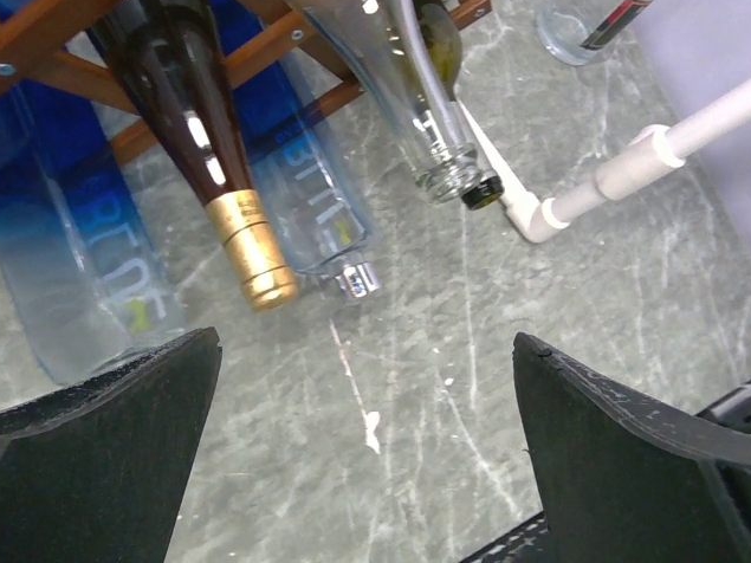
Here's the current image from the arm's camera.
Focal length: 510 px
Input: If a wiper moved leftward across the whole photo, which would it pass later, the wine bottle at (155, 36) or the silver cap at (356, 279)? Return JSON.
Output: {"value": "the wine bottle"}
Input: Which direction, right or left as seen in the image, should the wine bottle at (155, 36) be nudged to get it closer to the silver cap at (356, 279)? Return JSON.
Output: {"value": "right"}
